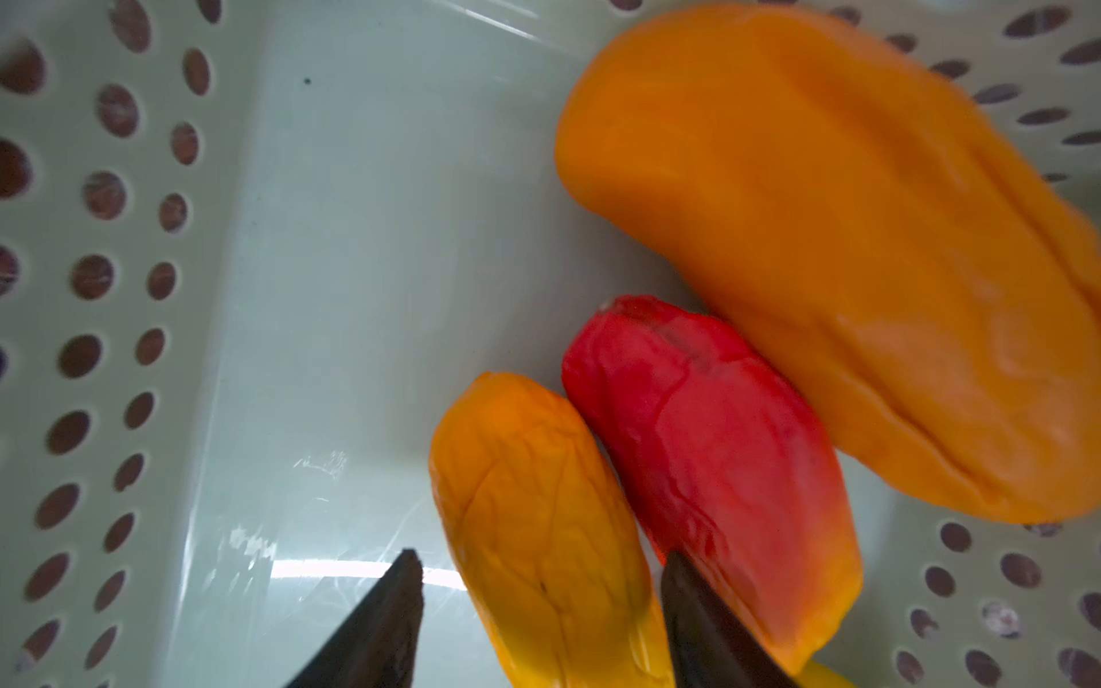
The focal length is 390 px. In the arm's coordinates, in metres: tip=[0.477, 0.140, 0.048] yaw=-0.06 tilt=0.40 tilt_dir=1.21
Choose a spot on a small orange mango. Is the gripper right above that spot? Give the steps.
Small orange mango: pixel (537, 495)
Spot straight below the gripper: (540, 566)
Offset right in the picture ≈ -0.002 m
Offset up in the picture ≈ 0.023 m
Picture right, in the arm's axes = (cos(yaw), sin(yaw)) = (cos(-0.06), sin(-0.06)) = (0.998, -0.060)
Picture up, in the arm's axes = (-sin(yaw), cos(yaw)) = (0.060, 0.998)
Move = offset right * picture right + offset up * picture up = -0.002 * (0.998, -0.060) + 0.023 * (0.060, 0.998) = (-0.001, 0.023) m
Goal = tip + move = (0.477, 0.140) + (-0.001, 0.023) = (0.476, 0.163) m
Length of the move = sqrt((-0.001)^2 + 0.023^2) = 0.023 m
Lined up (within 0.02 m)? 0.023 >= 0.02, so no
